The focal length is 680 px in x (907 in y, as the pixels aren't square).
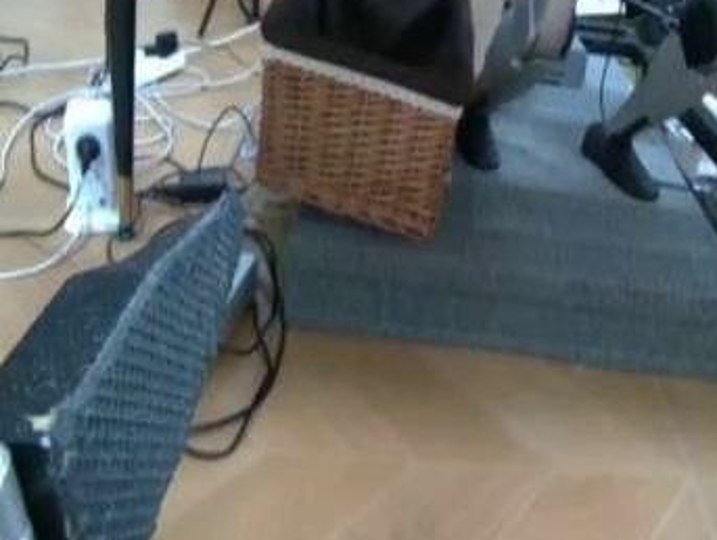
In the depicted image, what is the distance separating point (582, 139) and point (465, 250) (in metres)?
0.525

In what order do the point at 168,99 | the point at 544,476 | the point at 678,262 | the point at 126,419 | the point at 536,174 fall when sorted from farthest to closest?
the point at 168,99 > the point at 536,174 > the point at 678,262 > the point at 544,476 > the point at 126,419

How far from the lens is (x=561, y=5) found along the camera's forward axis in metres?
1.043

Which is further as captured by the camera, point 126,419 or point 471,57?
point 471,57

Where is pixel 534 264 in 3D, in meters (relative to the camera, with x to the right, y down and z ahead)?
(0.285, -0.006, 1.072)

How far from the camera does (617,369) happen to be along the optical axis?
1088 mm

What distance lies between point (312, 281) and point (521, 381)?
1.146 feet

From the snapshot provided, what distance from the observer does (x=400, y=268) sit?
1062mm

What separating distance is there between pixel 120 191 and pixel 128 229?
5.8 cm

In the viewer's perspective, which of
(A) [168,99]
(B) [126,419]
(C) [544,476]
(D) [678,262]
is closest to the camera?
(B) [126,419]

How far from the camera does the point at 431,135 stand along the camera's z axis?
1020 millimetres

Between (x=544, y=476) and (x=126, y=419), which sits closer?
(x=126, y=419)

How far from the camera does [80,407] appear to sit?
8.2cm

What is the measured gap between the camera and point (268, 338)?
1.095 m

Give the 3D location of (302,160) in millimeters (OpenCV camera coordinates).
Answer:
(-83, -128, 1066)

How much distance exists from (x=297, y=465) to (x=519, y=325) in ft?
1.276

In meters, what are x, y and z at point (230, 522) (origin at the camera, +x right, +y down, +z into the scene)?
(-0.148, 0.225, 0.863)

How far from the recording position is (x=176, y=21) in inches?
83.37

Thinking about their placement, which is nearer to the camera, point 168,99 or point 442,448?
point 442,448

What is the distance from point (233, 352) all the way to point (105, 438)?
3.244 ft

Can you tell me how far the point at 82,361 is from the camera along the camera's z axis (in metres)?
0.086

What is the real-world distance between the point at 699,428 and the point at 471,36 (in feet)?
1.998

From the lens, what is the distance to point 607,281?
1053 mm
